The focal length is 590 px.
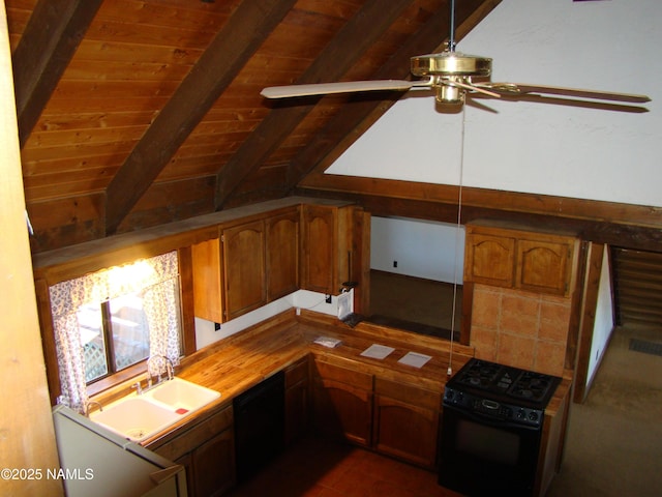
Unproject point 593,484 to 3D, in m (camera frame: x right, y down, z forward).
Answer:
(1.98, 1.78, 4.45)

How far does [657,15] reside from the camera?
140 inches

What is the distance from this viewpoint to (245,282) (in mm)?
4469

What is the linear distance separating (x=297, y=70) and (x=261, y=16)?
1.02 metres

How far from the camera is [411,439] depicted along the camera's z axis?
15.0ft

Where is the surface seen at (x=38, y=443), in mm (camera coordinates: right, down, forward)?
(-547, 365, 1104)

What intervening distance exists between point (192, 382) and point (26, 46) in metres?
2.64

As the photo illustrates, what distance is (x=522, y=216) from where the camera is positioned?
4328mm

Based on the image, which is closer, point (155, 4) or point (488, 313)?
point (155, 4)

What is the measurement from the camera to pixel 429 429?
4.45 metres

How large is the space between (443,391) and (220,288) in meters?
1.79

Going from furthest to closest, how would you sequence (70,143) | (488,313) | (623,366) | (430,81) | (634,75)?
(623,366) → (488,313) → (634,75) → (70,143) → (430,81)

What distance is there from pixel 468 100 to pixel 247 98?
4.70 feet

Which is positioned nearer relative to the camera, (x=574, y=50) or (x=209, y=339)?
(x=574, y=50)

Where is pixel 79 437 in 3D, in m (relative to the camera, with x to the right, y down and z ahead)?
(-0.62, 0.47, 1.45)

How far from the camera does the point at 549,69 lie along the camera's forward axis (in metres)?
3.97

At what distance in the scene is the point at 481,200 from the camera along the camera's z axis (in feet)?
14.6

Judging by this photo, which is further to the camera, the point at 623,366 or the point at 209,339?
the point at 623,366

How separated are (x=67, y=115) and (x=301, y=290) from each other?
9.78ft

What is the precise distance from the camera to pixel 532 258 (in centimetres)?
417

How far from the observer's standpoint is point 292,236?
493 cm

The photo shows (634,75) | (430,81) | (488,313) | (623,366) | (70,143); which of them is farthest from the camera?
(623,366)

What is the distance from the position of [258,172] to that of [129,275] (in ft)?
4.68
